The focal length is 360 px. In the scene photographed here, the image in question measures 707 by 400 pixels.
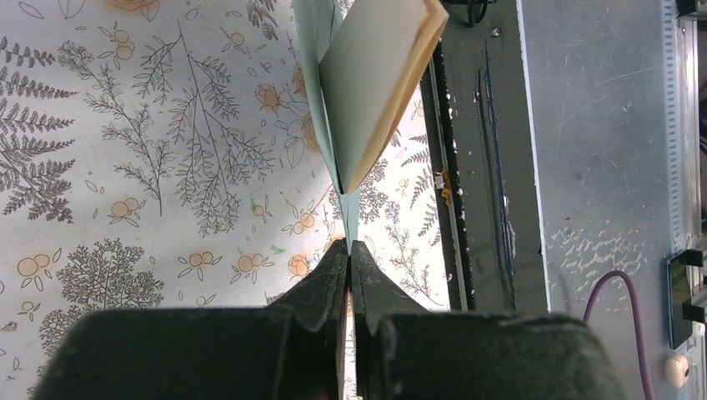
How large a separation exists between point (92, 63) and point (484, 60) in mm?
354

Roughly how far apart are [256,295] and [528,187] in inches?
13.16

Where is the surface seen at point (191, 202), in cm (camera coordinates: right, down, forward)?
(-12.0, -0.1, 26.2)

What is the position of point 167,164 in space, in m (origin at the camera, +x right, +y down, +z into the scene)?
(-0.133, -0.028, 0.253)

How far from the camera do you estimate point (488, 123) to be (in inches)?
15.58

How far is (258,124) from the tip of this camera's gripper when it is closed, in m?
0.172

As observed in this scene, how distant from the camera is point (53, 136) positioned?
0.223 m

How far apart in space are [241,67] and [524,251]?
370 millimetres

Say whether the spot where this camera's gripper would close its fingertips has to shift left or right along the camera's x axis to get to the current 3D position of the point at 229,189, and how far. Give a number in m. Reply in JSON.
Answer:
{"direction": "left", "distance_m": 0.094}

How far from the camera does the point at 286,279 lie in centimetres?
29.8

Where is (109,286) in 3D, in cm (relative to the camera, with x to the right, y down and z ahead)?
(-16.7, 5.6, 24.1)

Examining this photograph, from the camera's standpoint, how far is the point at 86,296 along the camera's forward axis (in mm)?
235

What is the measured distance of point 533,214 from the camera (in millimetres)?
435

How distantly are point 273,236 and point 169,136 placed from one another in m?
0.106

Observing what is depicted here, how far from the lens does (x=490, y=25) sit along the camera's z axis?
0.385 m

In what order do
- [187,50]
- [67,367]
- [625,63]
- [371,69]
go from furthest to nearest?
1. [625,63]
2. [187,50]
3. [371,69]
4. [67,367]

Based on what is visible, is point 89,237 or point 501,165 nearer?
point 89,237

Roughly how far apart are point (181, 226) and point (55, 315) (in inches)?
3.63

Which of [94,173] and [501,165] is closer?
[94,173]

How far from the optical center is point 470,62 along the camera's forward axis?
14.87 inches

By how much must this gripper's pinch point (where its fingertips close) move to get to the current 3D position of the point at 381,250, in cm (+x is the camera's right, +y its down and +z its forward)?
(2.7, 2.5, 19.1)

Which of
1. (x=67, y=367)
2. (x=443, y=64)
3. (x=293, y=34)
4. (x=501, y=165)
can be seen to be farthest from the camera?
(x=501, y=165)

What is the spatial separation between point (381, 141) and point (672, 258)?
743 millimetres

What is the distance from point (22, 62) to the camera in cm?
21.4

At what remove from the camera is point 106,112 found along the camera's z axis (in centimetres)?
23.5

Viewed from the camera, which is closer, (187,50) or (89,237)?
(89,237)

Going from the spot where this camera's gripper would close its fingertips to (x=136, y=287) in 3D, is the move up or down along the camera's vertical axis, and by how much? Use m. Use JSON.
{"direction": "down", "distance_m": 0.039}
